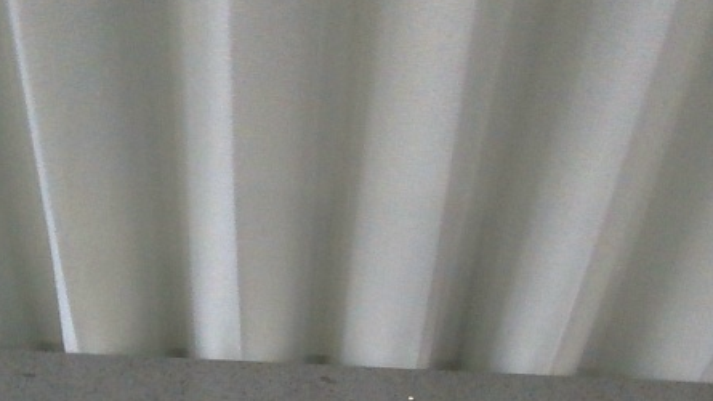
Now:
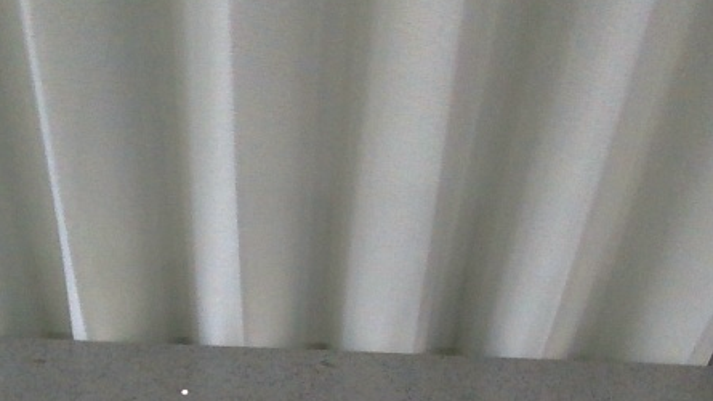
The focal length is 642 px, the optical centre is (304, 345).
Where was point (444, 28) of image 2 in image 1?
[454, 32]
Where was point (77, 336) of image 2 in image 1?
[69, 348]
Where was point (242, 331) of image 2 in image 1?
[240, 344]
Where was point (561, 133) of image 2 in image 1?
[574, 143]
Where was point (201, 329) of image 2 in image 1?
[197, 342]
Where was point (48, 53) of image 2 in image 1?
[38, 56]
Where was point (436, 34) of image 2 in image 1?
[446, 39]
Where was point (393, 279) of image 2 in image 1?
[397, 293]
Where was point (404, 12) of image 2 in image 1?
[412, 15]
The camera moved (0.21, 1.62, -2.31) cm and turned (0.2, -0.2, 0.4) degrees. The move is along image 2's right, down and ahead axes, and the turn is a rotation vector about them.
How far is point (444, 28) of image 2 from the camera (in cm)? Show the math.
In image 1: (454, 32)
Lens distortion: small
Without the rotation = (454, 32) rotated by (-0.2, 0.2, -0.4) degrees = (454, 33)
Parallax in x = 454 - 444 = 10 px
Pixels from centre = 454 - 304 = 150 px
Depth = (focal length * move right - pixels from centre * move ahead) / parallax = (642 * 0.21 - 150 * (-2.31)) / 10 = (134.82 - (-346.5)) / 10 = 481.32 / 10 = 48.1 cm
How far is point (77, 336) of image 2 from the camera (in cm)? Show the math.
In image 1: (69, 348)
Lens distortion: small
Without the rotation = (69, 348) rotated by (-0.2, 0.2, -0.4) degrees = (72, 352)
Parallax in y = 352 - 336 = 16 px
Pixels from centre = 352 - 345 = 7 px
Depth = (focal length * move down - pixels from centre * move ahead) / parallax = (642 * 1.62 - 7 * (-2.31)) / 16 = (1040.04 - (-16.17)) / 16 = 1056.21 / 16 = 66.0 cm
